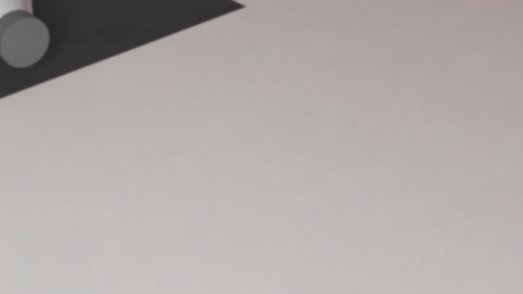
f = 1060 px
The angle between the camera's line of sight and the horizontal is 33 degrees.
